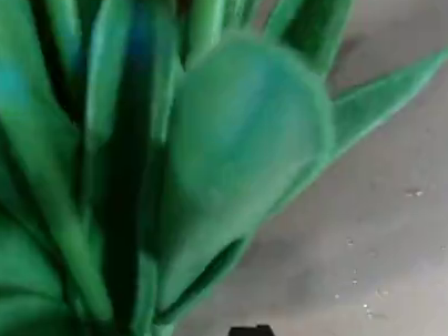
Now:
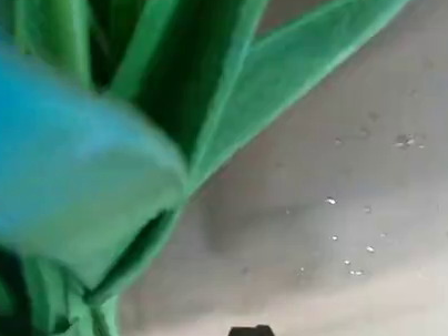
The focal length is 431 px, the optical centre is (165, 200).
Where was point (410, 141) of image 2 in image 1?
[419, 192]
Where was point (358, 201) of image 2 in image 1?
[376, 244]
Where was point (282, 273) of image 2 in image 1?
[307, 312]
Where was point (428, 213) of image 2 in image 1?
[437, 257]
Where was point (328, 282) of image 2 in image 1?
[348, 323]
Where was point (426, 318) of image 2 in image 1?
out of view
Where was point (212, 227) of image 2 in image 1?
[247, 265]
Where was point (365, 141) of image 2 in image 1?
[381, 190]
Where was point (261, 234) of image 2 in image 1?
[290, 273]
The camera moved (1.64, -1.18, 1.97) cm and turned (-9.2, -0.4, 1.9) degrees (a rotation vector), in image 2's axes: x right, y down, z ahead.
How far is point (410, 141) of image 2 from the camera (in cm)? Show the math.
Match in image 1: (419, 192)
Lens distortion: small
With the camera's turn undone = (419, 192) rotated by (9.2, 0.4, -1.9) degrees = (426, 113)
Shift in y = 113 − 141 = -28 px
Pixels from centre = 113 − 200 = -87 px
Depth = (focal length × move down − pixels from centre × move ahead) / shift = (431 × (-1.18) − (-87) × 1.97) / (-28) = (-508.58 − (-171.39)) / (-28) = -337.19 / (-28) = 12.0 cm
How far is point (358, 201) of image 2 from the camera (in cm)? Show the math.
Match in image 1: (376, 244)
Lens distortion: small
With the camera's turn undone = (376, 244) rotated by (9.2, 0.4, -1.9) degrees = (379, 168)
Shift in y = 168 − 201 = -33 px
Pixels from centre = 168 − 200 = -32 px
Depth = (focal length × move down − pixels from centre × move ahead) / shift = (431 × (-1.18) − (-32) × 1.97) / (-33) = (-508.58 − (-63.04)) / (-33) = -445.54 / (-33) = 13.5 cm
